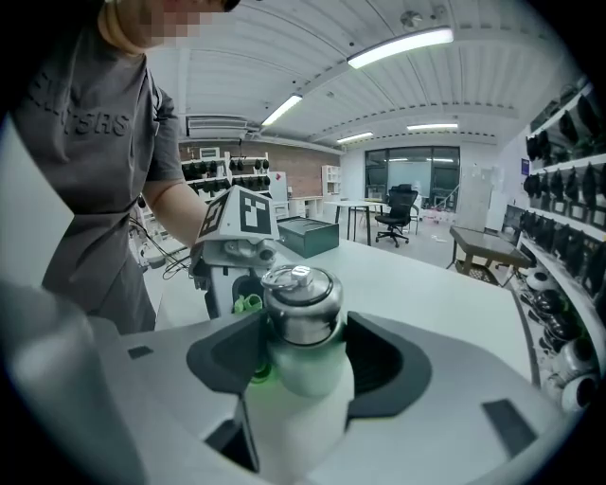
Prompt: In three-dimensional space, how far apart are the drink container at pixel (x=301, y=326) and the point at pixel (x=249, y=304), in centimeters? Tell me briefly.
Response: I get 8.7 cm.

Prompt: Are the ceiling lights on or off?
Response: They are on.

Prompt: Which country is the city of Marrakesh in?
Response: Marrakesh is in Morocco.

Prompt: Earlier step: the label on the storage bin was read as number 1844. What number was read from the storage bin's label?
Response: 1844

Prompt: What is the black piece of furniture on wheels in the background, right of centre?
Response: It is an office chair.

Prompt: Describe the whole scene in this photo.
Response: A gripper's dark jaws are around a shiny metal can on a white table, in a bright room with shelves full of items along the walls. A person in a dark grey T-shirt stands on the left, next to a device with black and white square markers. Further back there are tables, a black office chair and large dark windows.

